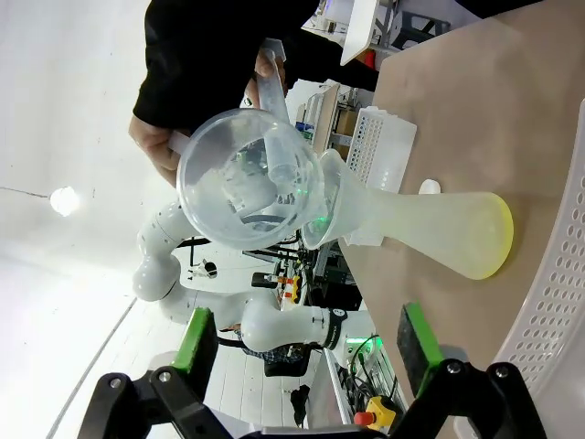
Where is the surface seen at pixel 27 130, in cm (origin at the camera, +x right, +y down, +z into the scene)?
(-383.3, -135.0, 348.3)

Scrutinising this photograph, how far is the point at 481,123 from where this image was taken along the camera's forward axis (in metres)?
0.398

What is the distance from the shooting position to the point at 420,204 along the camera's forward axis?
1.030 feet

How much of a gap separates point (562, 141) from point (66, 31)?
5049 mm

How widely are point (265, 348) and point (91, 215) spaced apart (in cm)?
444.1

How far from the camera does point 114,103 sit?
3.653 m

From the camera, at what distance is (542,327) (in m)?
0.198

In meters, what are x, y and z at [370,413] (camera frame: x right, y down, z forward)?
(0.180, 0.449, 0.681)

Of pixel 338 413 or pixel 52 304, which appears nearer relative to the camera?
pixel 338 413

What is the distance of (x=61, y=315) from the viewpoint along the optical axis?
3.006m

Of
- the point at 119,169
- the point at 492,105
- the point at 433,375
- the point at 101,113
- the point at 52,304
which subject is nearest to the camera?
the point at 433,375

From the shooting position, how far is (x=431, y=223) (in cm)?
31.0

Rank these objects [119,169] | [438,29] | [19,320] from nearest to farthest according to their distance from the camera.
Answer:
[438,29]
[19,320]
[119,169]

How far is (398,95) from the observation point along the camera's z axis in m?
0.728

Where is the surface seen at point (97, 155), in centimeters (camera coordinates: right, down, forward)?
(-269.1, -94.5, 387.5)

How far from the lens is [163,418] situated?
0.290ft

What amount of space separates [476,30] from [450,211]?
34.0 centimetres

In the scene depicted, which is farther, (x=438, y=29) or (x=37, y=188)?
(x=37, y=188)

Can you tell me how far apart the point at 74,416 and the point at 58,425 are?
18.7 centimetres

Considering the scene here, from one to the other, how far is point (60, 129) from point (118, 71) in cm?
118.0

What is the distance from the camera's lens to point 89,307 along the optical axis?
3.304m

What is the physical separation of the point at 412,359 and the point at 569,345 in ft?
0.731

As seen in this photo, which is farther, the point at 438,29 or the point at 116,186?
the point at 116,186
